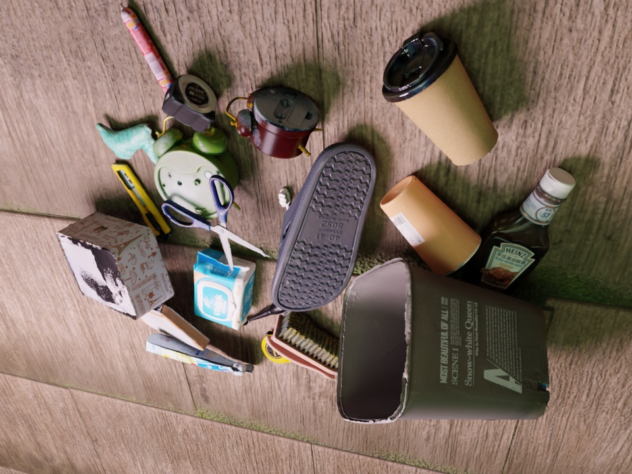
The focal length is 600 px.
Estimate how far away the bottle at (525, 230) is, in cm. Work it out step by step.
Endpoints: (557, 167), (489, 288)
Real size ≈ 17.7 cm
Size in pixels = √((557 − 489)² + (288 − 167)²) = 139 px
Depth = focal length × real size ÷ size in pixels = 600 × 17.7 ÷ 139 = 76.4 cm
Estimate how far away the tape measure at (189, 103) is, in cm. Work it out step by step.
Endpoints: (166, 91), (215, 117)
Real size ≈ 7.2 cm
Size in pixels = √((215 − 166)² + (117 − 91)²) = 55 px
Depth = focal length × real size ÷ size in pixels = 600 × 7.2 ÷ 55 = 78.5 cm
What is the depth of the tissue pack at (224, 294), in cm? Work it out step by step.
Endpoints: (223, 252), (223, 325)
Real size ≈ 12.1 cm
Size in pixels = 325 − 252 = 73 px
Depth = focal length × real size ÷ size in pixels = 600 × 12.1 ÷ 73 = 99.5 cm
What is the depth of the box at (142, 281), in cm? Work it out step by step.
Endpoints: (57, 233), (208, 344)
Real size ≈ 31.1 cm
Size in pixels = √((208 − 57)² + (344 − 233)²) = 187 px
Depth = focal length × real size ÷ size in pixels = 600 × 31.1 ÷ 187 = 99.8 cm
